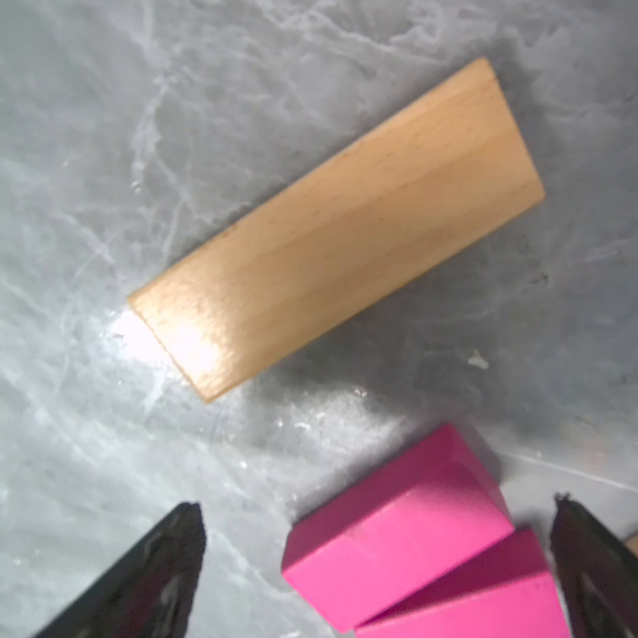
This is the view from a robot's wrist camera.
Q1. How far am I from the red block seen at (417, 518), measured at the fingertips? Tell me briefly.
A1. About 0.7 inches.

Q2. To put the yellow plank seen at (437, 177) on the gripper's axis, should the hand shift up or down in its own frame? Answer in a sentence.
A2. In the gripper's frame, pointing straight at the yellow plank seen at (437, 177) requires the gripper to move up.

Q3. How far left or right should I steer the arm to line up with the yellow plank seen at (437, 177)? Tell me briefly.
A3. Roughly 0.6 inches to the right.

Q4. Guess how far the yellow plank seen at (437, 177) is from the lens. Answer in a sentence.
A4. The yellow plank seen at (437, 177) sits about 3.2 inches away.

